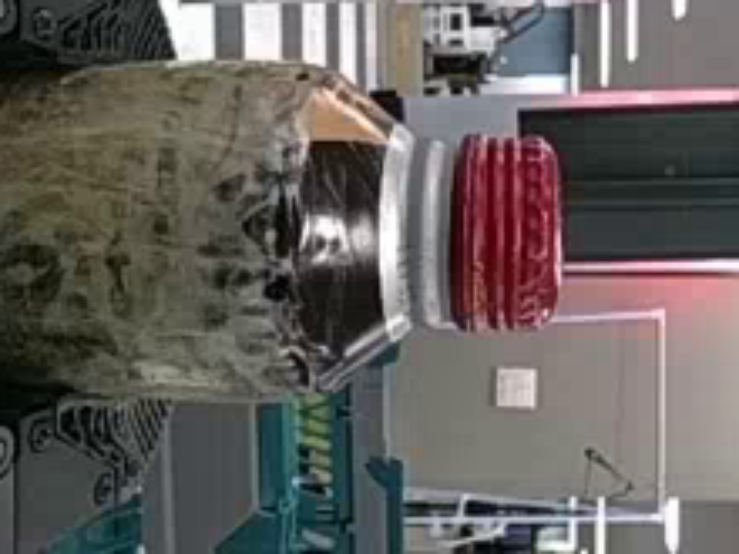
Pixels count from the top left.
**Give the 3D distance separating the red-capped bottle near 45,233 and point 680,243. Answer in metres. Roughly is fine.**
1.56

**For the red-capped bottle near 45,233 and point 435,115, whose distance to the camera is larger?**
point 435,115

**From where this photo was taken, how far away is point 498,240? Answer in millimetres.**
135

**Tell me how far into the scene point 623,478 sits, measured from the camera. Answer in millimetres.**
2180

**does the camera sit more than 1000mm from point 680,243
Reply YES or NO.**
YES

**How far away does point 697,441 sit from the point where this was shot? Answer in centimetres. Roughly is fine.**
220

